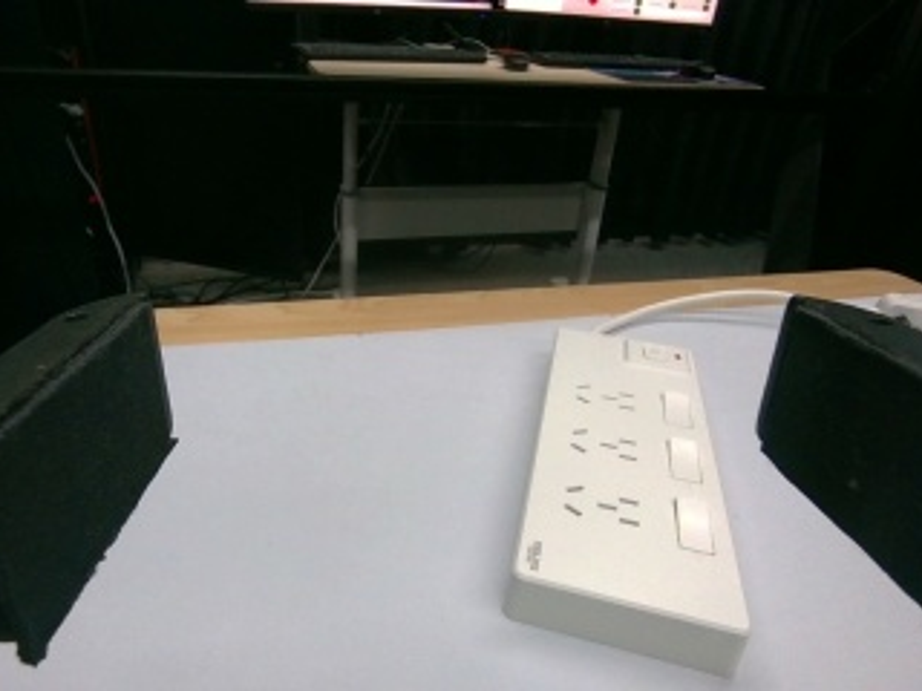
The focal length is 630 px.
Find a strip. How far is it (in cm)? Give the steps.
Location: (629, 505)
Opposite edges: (528, 479), (723, 516)
Apparent span = √((723 - 528)² + (516 - 479)²) = 198 px
Actual span ≈ 8.5 cm
Distance = focal length · actual span / apparent span = 630 · 8.5 / 198 = 27.0 cm
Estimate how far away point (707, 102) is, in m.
1.199
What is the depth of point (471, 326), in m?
0.467
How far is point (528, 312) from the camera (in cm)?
52.5
